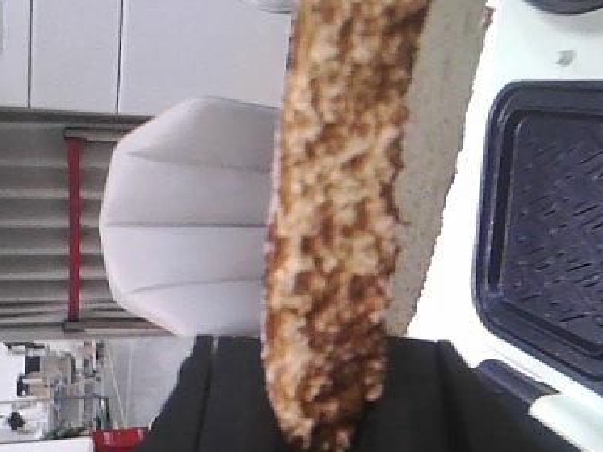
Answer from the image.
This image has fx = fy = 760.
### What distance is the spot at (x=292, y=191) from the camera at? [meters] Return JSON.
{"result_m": 0.085}

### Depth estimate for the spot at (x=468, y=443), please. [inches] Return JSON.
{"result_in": 3.4}

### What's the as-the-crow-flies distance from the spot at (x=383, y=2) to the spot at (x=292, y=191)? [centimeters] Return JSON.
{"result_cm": 2.3}

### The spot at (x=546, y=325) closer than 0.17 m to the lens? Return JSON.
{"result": false}

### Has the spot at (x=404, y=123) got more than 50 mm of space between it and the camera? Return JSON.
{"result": true}

